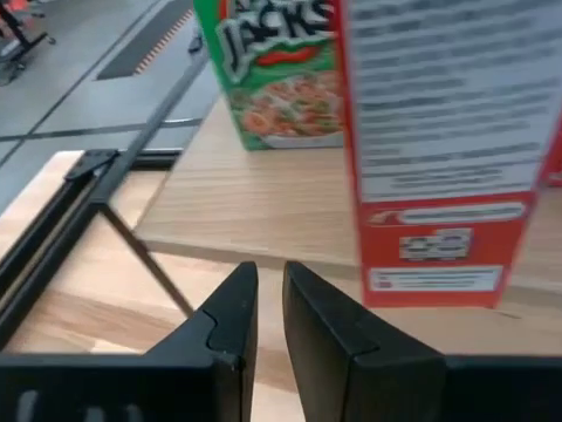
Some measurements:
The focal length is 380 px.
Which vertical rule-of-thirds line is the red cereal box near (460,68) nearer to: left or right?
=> right
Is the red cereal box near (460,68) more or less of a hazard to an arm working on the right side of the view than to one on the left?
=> more
